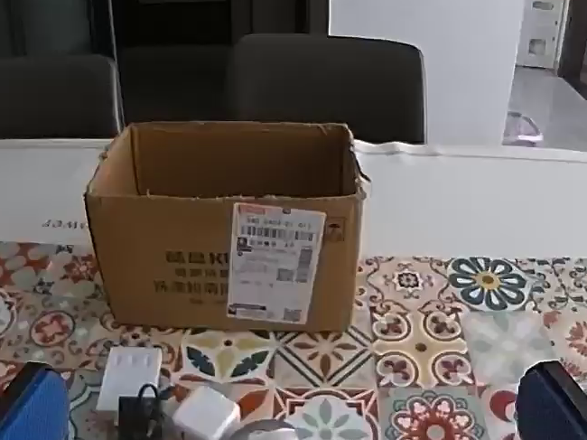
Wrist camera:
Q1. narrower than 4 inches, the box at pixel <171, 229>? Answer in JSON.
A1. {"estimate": false}

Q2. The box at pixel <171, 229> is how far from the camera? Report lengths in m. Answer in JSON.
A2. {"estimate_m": 0.470}

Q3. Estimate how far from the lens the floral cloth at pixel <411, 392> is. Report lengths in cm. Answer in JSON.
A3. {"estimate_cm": 47.3}

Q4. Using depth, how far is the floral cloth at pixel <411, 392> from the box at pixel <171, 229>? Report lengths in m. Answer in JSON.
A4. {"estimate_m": 0.257}

